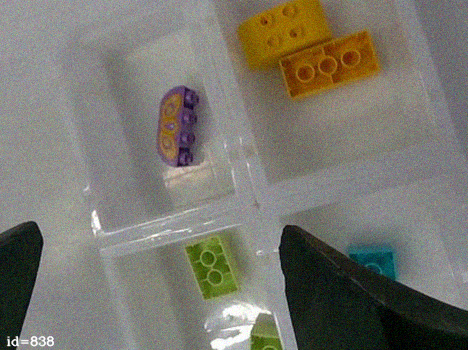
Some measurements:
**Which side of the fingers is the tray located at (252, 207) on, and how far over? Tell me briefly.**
Best guess: 2.1 inches to the right.

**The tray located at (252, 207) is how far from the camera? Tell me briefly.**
About 11.4 inches from the camera.

